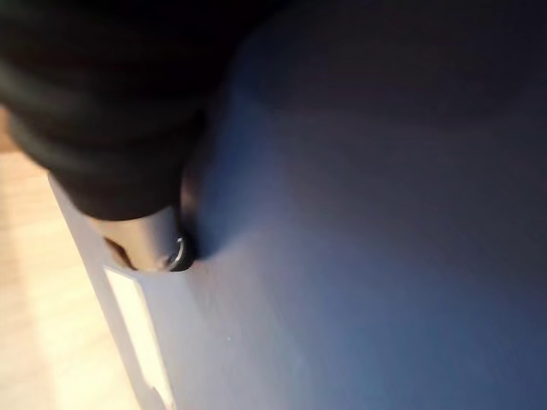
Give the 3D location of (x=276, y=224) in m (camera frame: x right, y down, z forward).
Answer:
(0.004, 0.002, 0.073)

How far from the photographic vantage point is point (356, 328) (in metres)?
0.067

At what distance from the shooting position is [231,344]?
11.1 cm

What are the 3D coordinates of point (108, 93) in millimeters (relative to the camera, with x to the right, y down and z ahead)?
(-30, -24, 52)

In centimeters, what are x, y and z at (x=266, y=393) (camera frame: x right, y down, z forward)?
(0.2, 6.8, 10.5)

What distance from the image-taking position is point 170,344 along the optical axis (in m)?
0.158

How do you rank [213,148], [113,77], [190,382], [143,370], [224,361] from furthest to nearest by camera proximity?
1. [143,370]
2. [190,382]
3. [224,361]
4. [213,148]
5. [113,77]

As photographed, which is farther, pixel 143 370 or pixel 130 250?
pixel 143 370

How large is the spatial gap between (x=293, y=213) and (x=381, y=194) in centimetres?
2.2

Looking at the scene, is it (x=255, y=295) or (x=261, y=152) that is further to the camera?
(x=255, y=295)

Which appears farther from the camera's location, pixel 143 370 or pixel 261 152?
pixel 143 370

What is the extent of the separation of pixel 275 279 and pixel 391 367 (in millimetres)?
35

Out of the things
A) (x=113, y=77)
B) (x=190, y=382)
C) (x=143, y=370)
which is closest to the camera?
(x=113, y=77)

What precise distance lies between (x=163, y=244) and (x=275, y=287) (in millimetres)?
43

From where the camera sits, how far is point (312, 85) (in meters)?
0.054

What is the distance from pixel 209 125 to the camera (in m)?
0.079

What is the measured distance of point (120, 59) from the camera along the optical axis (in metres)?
0.048

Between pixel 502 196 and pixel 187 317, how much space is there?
12.6cm

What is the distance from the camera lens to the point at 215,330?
116 mm

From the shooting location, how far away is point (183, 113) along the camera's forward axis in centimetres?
6.5

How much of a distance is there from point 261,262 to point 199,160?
0.038 meters

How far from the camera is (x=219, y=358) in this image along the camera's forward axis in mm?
122

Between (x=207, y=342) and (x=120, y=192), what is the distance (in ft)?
0.276
